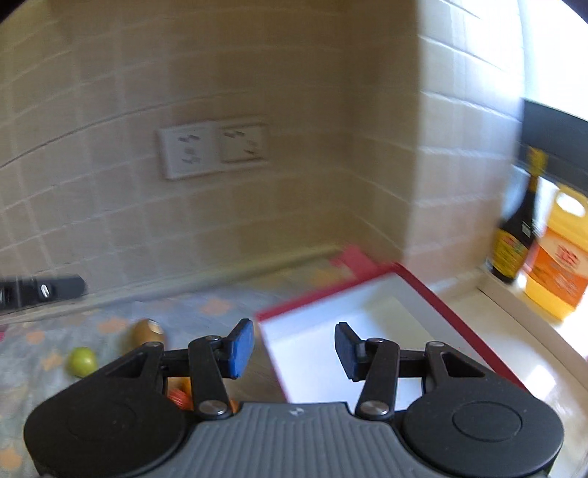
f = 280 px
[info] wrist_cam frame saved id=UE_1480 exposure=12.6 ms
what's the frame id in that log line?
UE_1480
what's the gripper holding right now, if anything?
nothing
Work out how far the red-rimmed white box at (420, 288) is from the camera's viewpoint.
approximately 34.5 cm
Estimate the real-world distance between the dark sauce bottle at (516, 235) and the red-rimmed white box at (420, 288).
approximately 26.0 cm
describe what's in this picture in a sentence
a black gripper is over a patterned surface with some small round items and an open box, with a tiled wall behind and a couple of bottles off to the right.
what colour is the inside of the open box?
white
